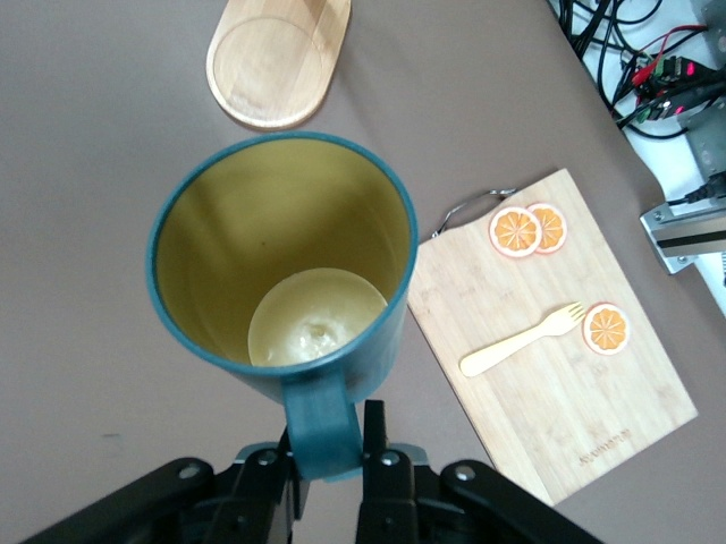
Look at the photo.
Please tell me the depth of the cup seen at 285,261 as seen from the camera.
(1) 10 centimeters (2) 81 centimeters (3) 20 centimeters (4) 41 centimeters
3
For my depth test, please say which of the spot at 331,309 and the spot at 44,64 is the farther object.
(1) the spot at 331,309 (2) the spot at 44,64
2
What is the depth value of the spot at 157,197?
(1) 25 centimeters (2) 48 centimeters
2
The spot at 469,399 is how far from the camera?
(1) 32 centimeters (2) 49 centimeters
2
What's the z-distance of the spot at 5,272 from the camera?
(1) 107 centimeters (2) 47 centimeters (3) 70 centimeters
2
